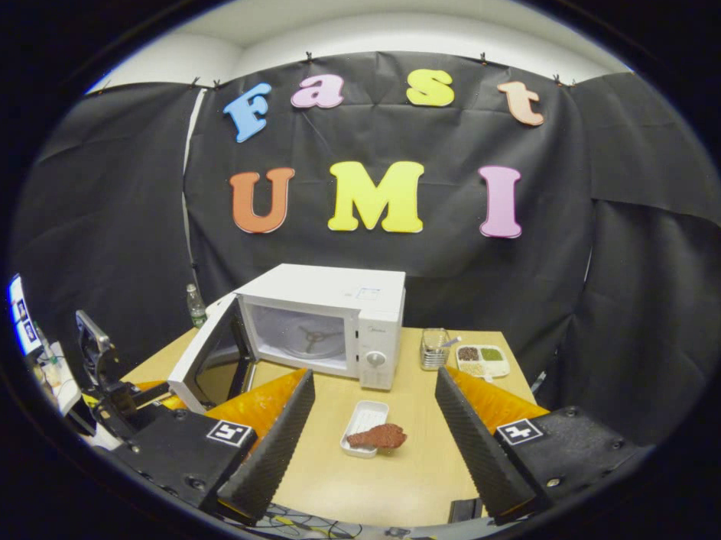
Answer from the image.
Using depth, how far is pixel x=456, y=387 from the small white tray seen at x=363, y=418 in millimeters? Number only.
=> 445
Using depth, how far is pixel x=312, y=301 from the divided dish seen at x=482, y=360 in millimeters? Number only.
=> 530
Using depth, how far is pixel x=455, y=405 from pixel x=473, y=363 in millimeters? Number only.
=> 626
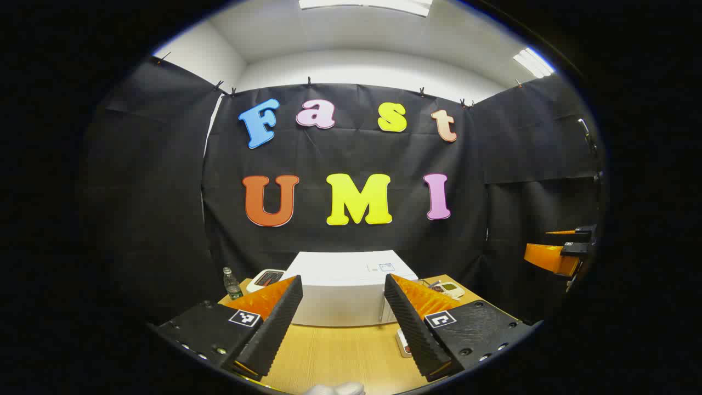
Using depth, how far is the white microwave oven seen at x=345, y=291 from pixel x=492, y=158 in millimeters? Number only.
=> 1148
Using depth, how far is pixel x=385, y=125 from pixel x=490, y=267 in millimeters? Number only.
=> 1231
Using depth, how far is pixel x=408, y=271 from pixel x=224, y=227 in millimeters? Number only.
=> 875
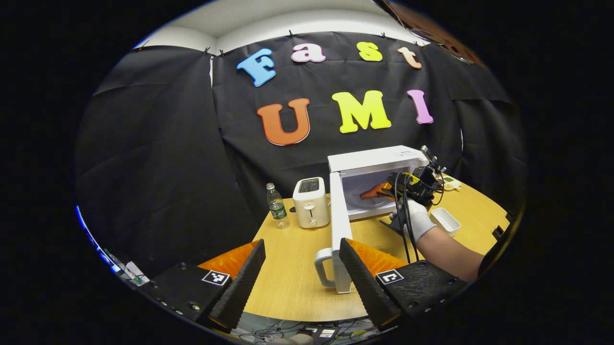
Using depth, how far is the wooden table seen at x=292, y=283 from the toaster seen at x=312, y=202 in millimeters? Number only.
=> 311
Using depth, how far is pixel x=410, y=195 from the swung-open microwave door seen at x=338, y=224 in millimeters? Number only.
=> 198
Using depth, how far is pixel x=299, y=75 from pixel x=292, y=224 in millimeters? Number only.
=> 927
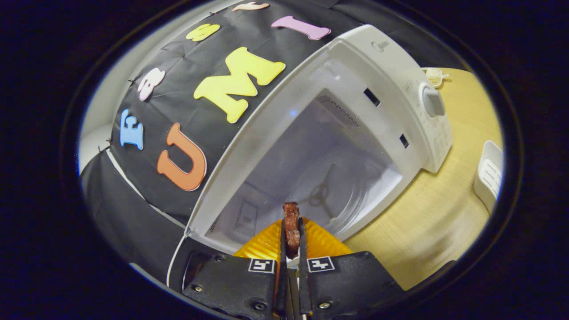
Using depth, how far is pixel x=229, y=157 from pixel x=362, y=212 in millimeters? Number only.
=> 235
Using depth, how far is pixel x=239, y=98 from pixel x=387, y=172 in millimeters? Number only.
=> 581
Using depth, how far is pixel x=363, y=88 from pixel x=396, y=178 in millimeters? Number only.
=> 177
